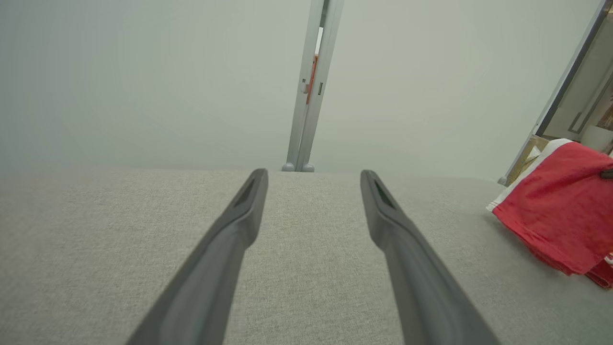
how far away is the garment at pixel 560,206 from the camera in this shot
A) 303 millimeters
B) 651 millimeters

A

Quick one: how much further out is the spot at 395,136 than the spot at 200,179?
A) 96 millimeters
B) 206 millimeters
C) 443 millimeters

C

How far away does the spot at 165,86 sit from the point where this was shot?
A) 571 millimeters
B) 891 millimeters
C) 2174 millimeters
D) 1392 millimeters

A

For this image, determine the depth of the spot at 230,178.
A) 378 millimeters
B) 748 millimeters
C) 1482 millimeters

A

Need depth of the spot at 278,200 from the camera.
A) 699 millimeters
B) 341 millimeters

B

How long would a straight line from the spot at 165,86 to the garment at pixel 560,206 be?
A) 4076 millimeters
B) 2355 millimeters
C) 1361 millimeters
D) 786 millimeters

D

